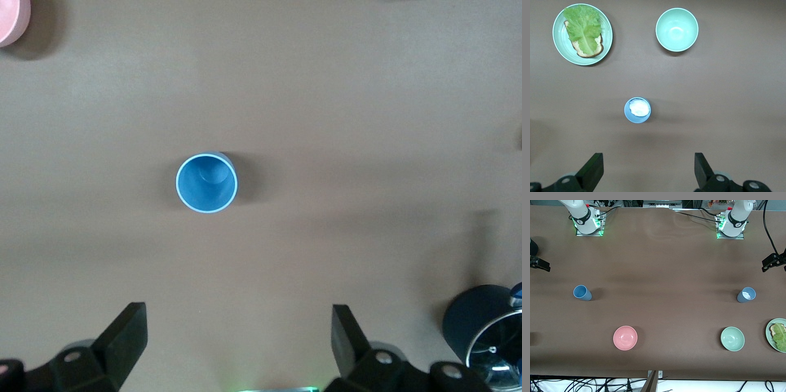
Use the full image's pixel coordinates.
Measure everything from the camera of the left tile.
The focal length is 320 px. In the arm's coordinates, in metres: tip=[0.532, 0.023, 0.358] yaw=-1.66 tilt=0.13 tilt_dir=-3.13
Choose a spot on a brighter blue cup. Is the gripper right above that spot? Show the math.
Brighter blue cup: pixel (206, 184)
Spot straight below the gripper: (251, 178)
Gap right in the image ≈ -0.071 m
Gap up in the image ≈ -0.005 m
Image right, in the arm's axes = (cos(yaw), sin(yaw)) = (cos(-1.66), sin(-1.66)) = (-0.089, -0.996)
Image up, in the arm's axes = (-sin(yaw), cos(yaw)) = (0.996, -0.089)
Move = gap right × image right + gap up × image up = -0.071 × (-0.089, -0.996) + (-0.005) × (0.996, -0.089) = (0.001, 0.071) m
Goal = tip + move = (0.532, 0.023) + (0.001, 0.071) = (0.533, 0.094) m
Distance to move = √(0.001² + 0.071²) = 0.071 m
Lined up (within 0.02 m)? 0.071 ≥ 0.02, so no
